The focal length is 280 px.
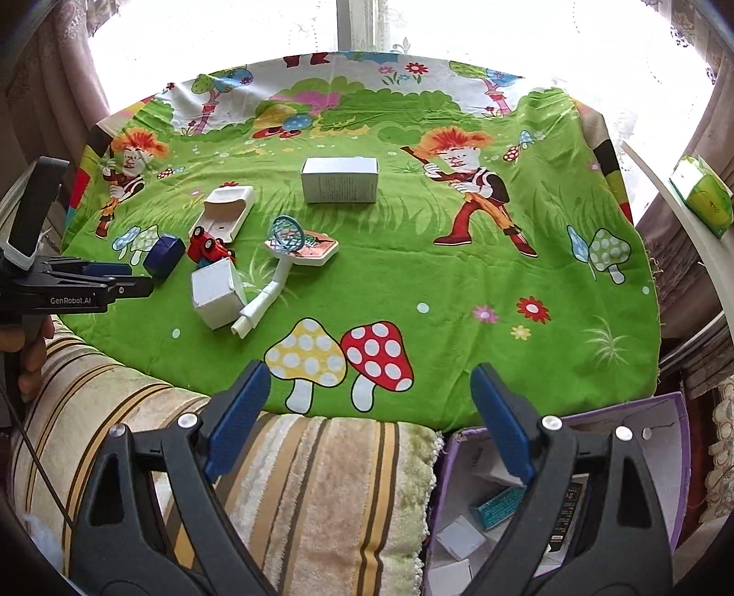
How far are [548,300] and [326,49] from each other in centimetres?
64.9

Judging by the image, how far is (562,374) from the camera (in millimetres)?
191

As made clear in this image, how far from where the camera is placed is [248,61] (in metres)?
0.46

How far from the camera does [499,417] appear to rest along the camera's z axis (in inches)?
3.14

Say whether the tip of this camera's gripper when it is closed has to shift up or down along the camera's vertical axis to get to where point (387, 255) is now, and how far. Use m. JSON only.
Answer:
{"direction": "up", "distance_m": 0.065}

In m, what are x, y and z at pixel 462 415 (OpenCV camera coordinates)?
(0.064, 0.093, 0.178)

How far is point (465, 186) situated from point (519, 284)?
161 mm

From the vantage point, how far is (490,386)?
0.299ft

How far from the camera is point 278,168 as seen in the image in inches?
14.52

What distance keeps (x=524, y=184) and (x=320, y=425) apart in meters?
0.35

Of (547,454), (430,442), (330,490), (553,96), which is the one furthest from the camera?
(553,96)

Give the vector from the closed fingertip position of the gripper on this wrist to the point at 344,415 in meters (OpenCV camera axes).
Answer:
(-0.021, 0.056, 0.054)

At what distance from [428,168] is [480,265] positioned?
0.597 ft

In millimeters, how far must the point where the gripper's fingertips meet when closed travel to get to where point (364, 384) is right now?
77

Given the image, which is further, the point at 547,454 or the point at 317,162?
the point at 317,162

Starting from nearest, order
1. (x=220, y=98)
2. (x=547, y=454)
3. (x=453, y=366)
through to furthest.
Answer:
(x=547, y=454), (x=453, y=366), (x=220, y=98)

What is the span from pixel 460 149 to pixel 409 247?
22.7 centimetres

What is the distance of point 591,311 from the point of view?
213 mm

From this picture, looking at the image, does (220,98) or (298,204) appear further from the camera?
(220,98)

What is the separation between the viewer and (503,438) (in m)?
0.07

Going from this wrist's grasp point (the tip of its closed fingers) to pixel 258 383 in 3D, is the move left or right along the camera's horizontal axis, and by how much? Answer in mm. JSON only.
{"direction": "left", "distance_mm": 44}

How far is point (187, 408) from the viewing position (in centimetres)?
14.3

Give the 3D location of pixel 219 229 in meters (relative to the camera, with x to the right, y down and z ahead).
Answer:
(-0.180, -0.064, 0.294)

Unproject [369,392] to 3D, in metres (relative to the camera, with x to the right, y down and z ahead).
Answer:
(-0.001, 0.078, 0.193)

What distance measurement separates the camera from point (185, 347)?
8.23 inches

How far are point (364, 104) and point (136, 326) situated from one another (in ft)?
1.64
